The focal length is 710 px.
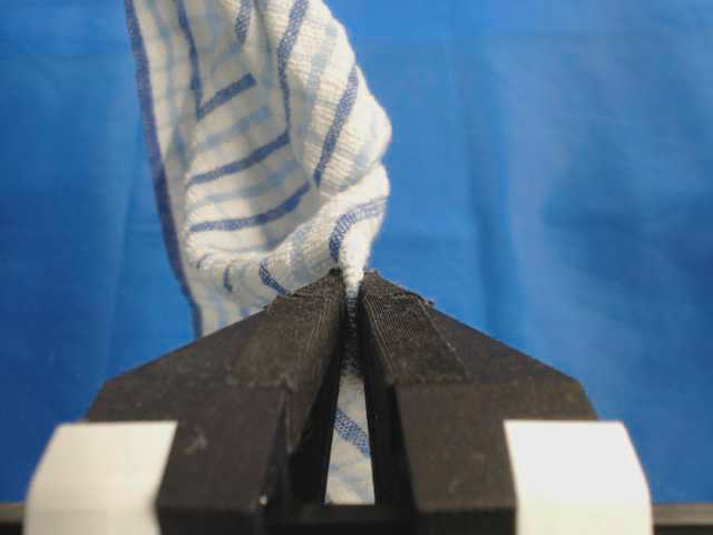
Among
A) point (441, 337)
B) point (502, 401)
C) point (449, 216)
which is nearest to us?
point (502, 401)

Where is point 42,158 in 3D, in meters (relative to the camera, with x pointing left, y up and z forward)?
(0.257, 0.088, 0.603)

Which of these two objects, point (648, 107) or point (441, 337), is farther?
point (648, 107)

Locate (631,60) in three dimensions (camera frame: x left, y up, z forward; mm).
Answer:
(-251, 176, 618)

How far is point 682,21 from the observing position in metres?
0.624

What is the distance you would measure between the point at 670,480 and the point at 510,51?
374 millimetres

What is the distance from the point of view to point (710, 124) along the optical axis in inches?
23.08

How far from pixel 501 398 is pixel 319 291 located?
6.3 centimetres

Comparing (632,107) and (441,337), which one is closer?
(441,337)

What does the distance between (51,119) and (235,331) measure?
1.878 feet

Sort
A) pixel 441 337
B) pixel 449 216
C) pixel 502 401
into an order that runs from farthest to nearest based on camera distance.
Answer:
pixel 449 216 → pixel 441 337 → pixel 502 401

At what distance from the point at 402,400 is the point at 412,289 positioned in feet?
1.483

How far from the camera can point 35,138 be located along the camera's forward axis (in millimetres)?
612

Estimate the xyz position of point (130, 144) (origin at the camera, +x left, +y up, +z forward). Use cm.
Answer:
(18.2, 10.1, 60.5)

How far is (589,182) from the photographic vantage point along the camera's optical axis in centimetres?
57.4

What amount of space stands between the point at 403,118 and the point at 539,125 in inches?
4.51

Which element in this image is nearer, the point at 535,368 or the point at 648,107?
the point at 535,368

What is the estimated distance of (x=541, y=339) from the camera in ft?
1.702

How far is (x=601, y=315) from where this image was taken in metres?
0.525

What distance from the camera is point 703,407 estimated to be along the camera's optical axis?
492mm

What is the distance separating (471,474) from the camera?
0.075m

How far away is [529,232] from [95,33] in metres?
0.432

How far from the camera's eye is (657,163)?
578mm
